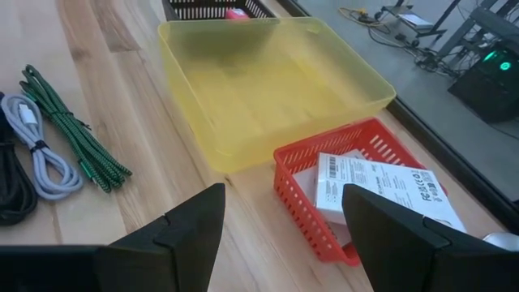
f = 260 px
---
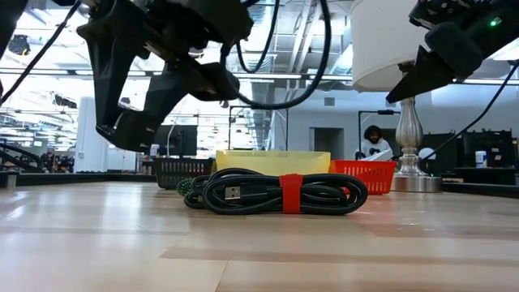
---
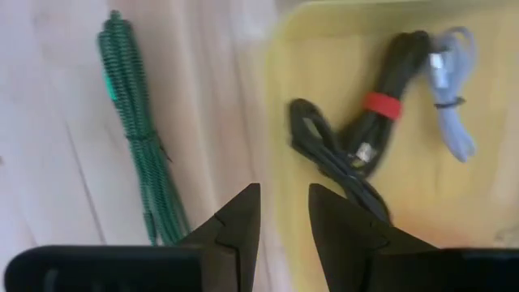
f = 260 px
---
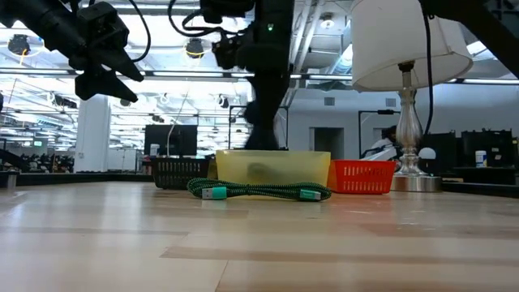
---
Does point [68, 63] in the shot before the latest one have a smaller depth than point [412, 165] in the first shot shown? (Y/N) Y
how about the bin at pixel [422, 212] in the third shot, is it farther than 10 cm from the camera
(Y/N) Y
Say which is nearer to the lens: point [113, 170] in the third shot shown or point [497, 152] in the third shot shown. point [113, 170] in the third shot shown
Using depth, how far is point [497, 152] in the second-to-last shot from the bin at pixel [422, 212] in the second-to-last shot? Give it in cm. 10.0 cm
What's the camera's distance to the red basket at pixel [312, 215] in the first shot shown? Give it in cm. 21.8 cm
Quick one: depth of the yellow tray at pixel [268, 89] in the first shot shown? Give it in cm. 38.1 cm
